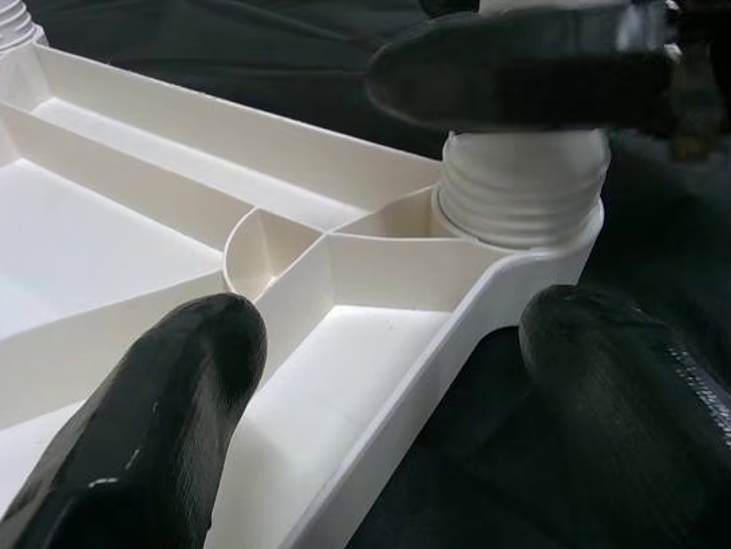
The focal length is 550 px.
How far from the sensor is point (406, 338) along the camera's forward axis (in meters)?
0.166

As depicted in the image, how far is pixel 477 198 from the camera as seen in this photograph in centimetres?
14.7

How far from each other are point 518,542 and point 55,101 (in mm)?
329

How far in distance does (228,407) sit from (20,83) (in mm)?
300

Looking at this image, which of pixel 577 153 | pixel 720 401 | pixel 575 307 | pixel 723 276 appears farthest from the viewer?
pixel 723 276

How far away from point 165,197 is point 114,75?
0.097m

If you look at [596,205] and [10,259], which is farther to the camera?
[10,259]

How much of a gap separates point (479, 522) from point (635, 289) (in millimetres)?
96

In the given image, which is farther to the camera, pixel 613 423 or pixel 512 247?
pixel 512 247

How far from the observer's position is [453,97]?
109 millimetres

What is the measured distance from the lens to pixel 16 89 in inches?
11.56

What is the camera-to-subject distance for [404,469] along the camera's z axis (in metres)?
0.143

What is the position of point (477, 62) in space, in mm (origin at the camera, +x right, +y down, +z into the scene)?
(21, -40, 103)

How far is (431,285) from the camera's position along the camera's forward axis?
0.165 m

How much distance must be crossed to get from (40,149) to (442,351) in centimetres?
22.5

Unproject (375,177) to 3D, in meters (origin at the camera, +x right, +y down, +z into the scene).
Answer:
(0.004, -0.036, 0.203)

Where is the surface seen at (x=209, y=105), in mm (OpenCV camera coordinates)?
(-69, -74, 236)

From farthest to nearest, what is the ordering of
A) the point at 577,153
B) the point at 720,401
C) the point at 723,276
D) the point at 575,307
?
the point at 723,276
the point at 577,153
the point at 575,307
the point at 720,401

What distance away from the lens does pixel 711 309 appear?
17.4 cm

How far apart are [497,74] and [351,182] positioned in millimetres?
114

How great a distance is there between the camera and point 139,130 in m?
0.278

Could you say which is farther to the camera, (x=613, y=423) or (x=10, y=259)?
(x=10, y=259)

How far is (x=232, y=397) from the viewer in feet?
0.281
